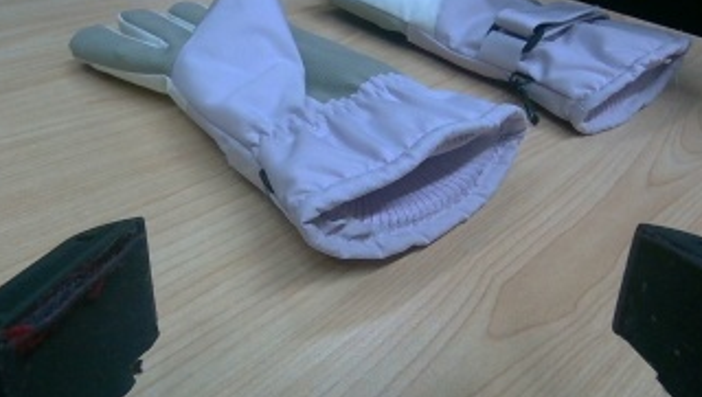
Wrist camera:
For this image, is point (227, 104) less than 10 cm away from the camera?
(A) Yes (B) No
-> B
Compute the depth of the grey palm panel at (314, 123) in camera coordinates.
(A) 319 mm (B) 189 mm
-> B
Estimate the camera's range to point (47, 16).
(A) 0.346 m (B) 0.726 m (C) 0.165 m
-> A
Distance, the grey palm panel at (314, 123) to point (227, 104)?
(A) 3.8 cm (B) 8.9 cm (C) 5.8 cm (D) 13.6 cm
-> A
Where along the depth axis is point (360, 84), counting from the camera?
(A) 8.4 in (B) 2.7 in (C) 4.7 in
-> A
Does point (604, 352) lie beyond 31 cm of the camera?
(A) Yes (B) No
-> B
